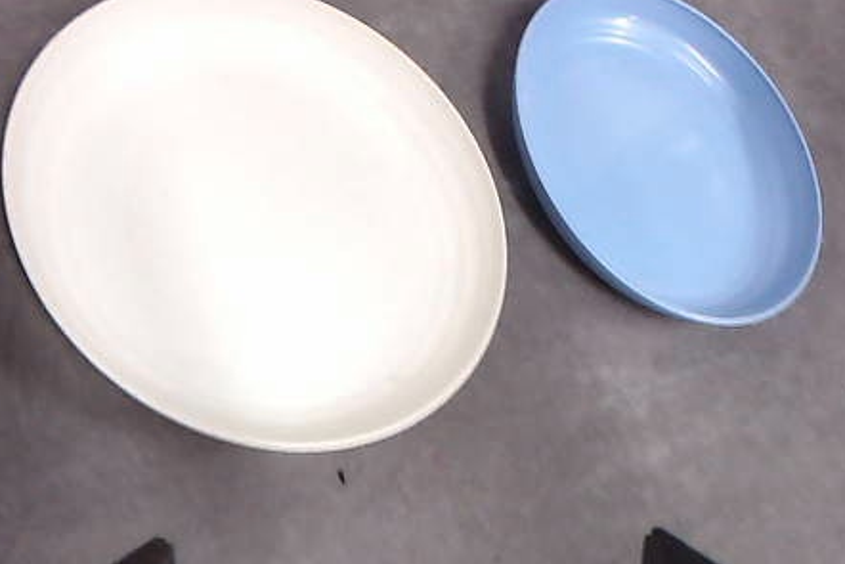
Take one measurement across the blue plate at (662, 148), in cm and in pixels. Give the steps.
True size ≈ 20.0 cm
Opposite edges: (544, 3), (785, 305)
Size in the image = sqrt((785 - 544)^2 + (305 - 3)^2) = 386 px
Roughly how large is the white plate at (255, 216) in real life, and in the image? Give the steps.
True size ≈ 20.2 cm
Opposite edges: (33, 66), (477, 362)
Size in the image = sqrt((477 - 33)^2 + (362 - 66)^2) = 534 px
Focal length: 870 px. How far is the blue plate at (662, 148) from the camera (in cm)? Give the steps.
Distance from the camera = focal length * true size / size in the image = 870 * 20.0 / 386 = 45.1 cm
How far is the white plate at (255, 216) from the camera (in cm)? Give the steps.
Distance from the camera = focal length * true size / size in the image = 870 * 20.2 / 534 = 32.9 cm
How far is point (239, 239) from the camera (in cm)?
35.3
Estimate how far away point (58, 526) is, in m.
0.29
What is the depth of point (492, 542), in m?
0.36
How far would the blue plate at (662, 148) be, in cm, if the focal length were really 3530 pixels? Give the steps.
Distance from the camera = focal length * true size / size in the image = 3530 * 20.0 / 386 = 182.9 cm
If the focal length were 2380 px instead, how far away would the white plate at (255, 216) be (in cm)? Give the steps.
Distance from the camera = focal length * true size / size in the image = 2380 * 20.2 / 534 = 90.0 cm
